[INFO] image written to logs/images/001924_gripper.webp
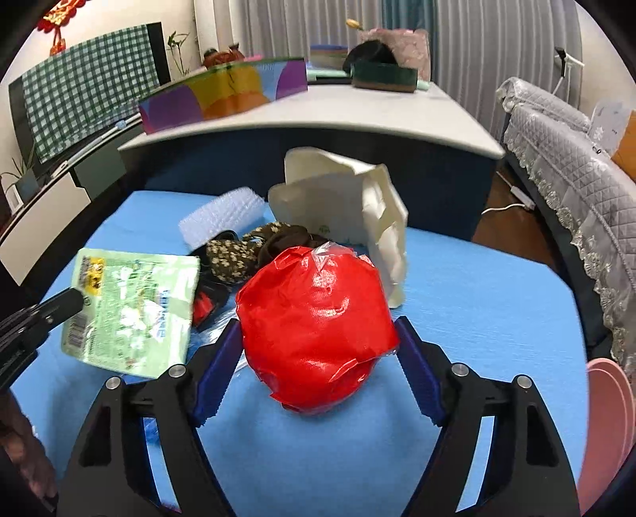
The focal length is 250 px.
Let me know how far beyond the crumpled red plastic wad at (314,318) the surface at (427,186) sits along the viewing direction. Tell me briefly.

By about 10.3 cm.

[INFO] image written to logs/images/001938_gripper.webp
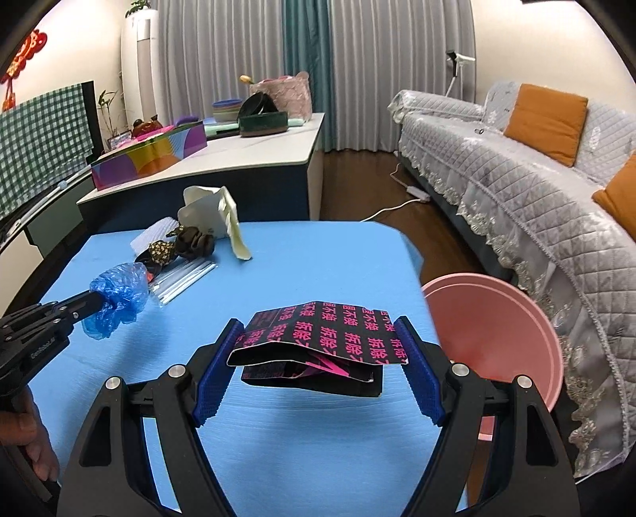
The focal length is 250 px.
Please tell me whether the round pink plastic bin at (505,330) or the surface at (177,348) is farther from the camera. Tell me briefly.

The more distant is the round pink plastic bin at (505,330).

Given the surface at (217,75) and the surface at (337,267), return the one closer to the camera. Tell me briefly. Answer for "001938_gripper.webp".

Closer: the surface at (337,267)

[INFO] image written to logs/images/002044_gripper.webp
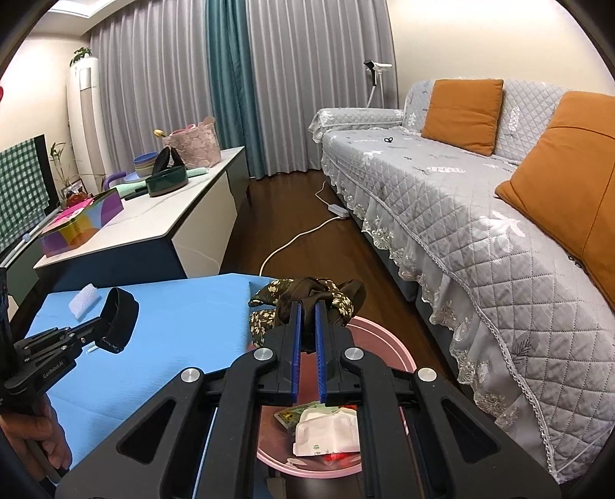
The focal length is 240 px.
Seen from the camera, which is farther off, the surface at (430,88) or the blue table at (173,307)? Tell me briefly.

The surface at (430,88) is the farther one.

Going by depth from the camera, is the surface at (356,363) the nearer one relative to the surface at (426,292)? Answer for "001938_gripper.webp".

Yes.

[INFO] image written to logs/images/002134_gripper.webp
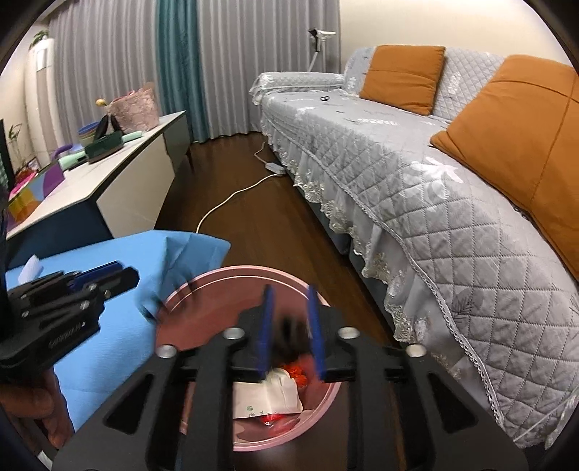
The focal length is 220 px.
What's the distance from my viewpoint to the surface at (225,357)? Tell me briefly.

It's 6.5 cm away.

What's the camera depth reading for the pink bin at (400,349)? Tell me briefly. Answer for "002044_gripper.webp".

It's about 29.1 cm away.

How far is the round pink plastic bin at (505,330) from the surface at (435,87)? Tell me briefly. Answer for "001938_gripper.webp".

Straight line: 222.0 cm.

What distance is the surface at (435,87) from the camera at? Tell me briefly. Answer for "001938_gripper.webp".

Around 157.8 cm.

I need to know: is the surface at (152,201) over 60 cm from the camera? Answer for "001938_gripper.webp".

No.

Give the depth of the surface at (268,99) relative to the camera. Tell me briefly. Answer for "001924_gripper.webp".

I'd estimate 30.0 cm.

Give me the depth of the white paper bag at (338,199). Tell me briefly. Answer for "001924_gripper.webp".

About 16.8 cm.

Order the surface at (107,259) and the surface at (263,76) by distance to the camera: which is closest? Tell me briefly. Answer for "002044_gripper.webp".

That's the surface at (107,259).

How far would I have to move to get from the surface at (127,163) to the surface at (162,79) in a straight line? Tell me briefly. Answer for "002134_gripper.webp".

171.7 cm or so.

